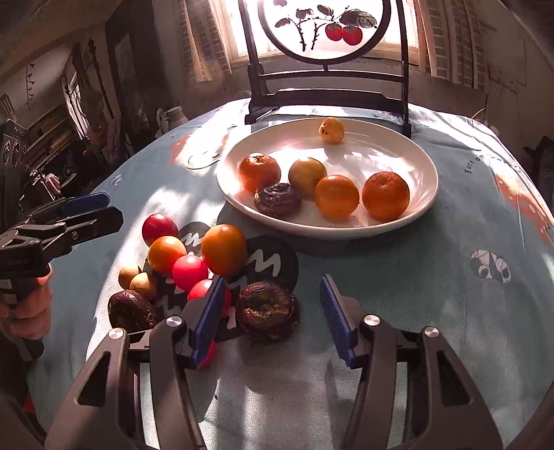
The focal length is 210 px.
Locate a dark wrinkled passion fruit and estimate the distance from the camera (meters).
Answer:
(266, 310), 0.126 meters

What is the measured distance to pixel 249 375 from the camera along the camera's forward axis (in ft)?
0.365

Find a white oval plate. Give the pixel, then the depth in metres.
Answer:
(419, 162), 0.211 metres

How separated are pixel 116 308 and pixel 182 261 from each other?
7.1 centimetres

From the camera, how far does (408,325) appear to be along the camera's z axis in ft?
0.367

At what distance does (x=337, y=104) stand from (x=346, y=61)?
0.344 feet

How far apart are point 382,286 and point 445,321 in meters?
0.059

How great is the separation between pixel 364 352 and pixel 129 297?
0.159 meters

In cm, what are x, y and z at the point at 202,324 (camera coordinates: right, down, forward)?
(-3.0, 4.2, 7.9)

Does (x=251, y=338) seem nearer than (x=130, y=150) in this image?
Yes

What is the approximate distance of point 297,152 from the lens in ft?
0.960

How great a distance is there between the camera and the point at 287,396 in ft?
0.321

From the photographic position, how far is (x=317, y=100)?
1.347ft

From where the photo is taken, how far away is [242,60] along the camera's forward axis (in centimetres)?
92.3

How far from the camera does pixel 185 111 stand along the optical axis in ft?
4.389

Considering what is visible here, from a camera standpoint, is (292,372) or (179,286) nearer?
(292,372)

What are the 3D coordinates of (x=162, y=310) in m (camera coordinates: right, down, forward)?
(-0.095, 0.072, 0.154)

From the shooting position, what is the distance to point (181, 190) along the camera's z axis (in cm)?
28.2
